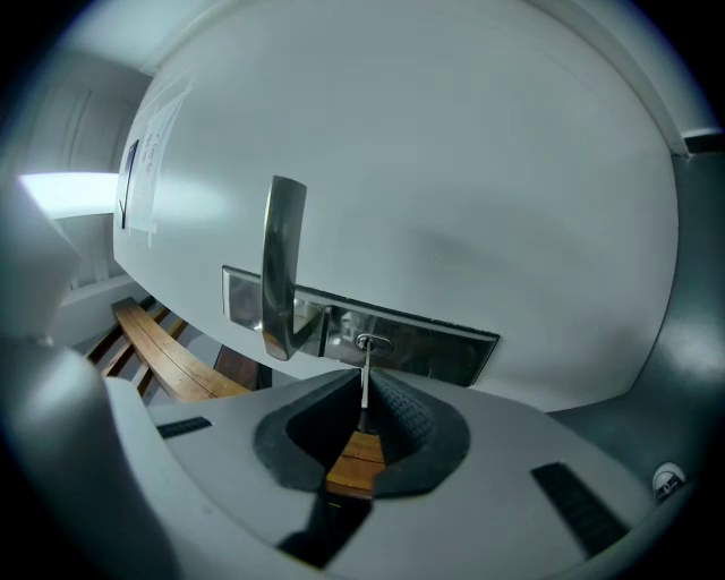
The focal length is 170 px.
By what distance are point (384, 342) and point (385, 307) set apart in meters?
0.038

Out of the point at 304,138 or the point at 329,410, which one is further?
the point at 304,138

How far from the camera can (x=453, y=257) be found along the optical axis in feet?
0.472

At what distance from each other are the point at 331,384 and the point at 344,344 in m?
0.099

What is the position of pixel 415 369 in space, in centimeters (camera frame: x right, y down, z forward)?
(5.8, 9.2, 17.6)

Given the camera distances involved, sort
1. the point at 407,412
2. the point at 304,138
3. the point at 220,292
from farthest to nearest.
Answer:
1. the point at 220,292
2. the point at 304,138
3. the point at 407,412

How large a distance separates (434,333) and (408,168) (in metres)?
0.158

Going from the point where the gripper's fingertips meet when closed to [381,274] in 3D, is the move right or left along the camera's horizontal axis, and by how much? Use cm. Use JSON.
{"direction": "right", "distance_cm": 2.3}

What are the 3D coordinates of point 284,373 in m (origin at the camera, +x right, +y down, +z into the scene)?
(-0.110, 0.119, 0.212)

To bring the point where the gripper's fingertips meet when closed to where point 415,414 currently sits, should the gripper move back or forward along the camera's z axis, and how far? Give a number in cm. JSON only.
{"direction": "back", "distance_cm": 4.5}

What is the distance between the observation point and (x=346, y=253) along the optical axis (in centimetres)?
15.8

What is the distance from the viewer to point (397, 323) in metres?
0.164

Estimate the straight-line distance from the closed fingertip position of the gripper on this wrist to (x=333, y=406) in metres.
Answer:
0.035

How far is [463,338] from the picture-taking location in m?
0.158

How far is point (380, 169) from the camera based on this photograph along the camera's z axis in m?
0.134

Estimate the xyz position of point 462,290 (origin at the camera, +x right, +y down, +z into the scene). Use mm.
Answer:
(94, 2, 150)

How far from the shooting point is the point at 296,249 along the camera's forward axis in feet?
0.365

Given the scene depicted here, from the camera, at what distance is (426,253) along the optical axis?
14.7cm

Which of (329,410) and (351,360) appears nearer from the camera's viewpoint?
(329,410)

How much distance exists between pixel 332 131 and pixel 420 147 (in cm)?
8.5

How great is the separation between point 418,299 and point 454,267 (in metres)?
0.045

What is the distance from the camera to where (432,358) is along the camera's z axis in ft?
0.556

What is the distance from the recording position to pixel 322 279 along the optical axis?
16.7cm

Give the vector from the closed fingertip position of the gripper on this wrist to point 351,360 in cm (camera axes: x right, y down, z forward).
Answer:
(-0.6, 2.9, 7.7)

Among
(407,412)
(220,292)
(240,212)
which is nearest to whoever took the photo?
(407,412)

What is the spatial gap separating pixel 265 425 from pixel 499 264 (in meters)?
0.199

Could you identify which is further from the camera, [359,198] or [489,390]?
[489,390]
